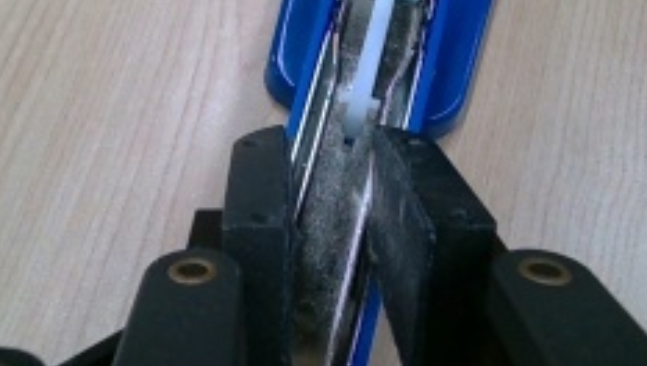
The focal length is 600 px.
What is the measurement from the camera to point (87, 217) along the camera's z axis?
144 millimetres

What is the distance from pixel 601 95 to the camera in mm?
157

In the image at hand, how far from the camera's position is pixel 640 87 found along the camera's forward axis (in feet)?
0.518

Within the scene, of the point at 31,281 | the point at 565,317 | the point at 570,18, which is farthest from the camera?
the point at 570,18

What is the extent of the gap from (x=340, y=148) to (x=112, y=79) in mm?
82

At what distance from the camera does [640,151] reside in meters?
0.153

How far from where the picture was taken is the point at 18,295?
13.9 centimetres

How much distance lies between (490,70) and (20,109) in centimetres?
12.2

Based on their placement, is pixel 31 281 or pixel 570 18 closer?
pixel 31 281

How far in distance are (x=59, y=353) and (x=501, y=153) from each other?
0.378ft

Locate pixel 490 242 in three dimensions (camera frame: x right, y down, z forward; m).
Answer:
(0.020, 0.007, 0.076)

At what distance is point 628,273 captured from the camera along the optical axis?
145 millimetres

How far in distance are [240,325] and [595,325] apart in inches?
1.48

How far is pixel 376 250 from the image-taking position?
96mm

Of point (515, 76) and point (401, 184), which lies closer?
point (401, 184)

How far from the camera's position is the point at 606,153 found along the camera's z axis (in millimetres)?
153

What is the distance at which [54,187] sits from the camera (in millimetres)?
146

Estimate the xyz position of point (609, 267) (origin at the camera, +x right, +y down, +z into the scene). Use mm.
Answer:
(65, 19, 145)

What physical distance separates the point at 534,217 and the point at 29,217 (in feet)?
0.402

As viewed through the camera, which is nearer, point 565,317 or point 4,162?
point 565,317

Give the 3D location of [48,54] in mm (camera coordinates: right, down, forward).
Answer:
(-74, -35, 155)

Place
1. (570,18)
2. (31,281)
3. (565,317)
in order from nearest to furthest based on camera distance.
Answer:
(565,317)
(31,281)
(570,18)
